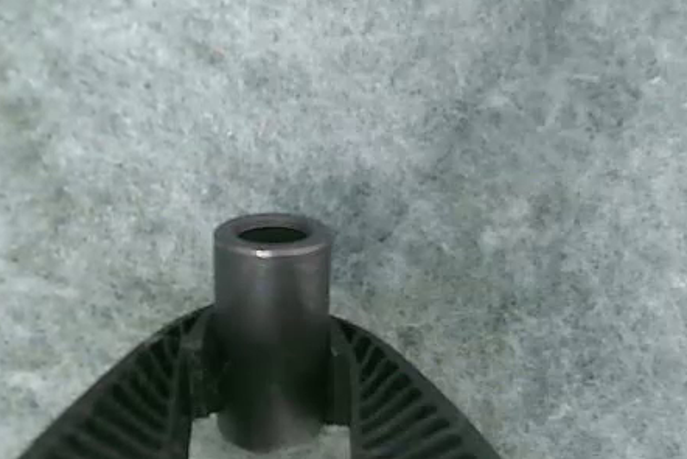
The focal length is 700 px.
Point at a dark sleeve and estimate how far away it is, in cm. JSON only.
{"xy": [271, 299], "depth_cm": 10.9}
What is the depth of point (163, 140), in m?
0.134
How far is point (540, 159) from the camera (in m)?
0.148
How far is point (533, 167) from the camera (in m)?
0.147
